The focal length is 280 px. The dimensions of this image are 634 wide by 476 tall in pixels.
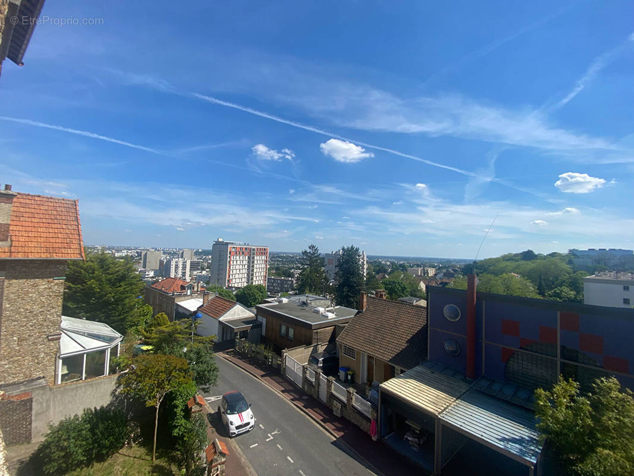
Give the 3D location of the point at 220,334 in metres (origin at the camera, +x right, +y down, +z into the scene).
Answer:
(-9.84, 9.84, 28.83)

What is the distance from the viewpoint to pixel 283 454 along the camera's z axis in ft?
39.3

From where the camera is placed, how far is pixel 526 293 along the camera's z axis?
187ft

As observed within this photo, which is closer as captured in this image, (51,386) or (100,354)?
(51,386)

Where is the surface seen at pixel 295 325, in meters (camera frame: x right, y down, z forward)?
(-1.88, 7.61, 24.56)

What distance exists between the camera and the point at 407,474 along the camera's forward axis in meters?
11.2

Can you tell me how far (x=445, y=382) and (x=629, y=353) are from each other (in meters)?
6.55

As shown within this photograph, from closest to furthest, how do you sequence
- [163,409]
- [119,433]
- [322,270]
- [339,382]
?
[119,433]
[163,409]
[339,382]
[322,270]

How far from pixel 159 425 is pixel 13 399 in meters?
5.67

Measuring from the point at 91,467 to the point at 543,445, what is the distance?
16218 millimetres

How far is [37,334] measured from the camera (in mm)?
12570

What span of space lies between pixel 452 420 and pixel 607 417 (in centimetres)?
486

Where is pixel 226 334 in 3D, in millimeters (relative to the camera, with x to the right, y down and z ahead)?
(-9322, 9998, 29297)

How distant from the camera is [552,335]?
11570 millimetres

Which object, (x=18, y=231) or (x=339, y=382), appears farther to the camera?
(x=339, y=382)

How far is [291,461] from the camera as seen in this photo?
11594 mm

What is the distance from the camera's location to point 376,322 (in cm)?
2017

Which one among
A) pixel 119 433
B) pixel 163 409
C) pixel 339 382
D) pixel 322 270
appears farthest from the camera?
pixel 322 270

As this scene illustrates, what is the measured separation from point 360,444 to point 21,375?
1514 centimetres

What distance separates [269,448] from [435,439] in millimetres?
6947

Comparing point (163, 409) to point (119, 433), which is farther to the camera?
point (163, 409)

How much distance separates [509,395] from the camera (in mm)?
11812

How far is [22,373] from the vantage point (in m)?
12.2
